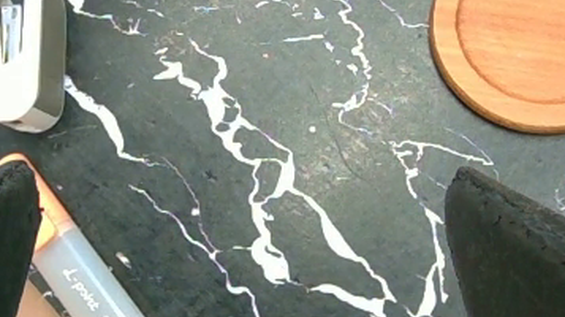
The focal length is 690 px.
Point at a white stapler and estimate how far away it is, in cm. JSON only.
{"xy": [18, 34], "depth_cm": 30.3}
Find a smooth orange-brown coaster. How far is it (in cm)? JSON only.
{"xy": [545, 21], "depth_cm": 28.2}
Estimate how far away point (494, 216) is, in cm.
12.3
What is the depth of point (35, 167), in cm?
31.0
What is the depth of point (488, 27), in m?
0.285
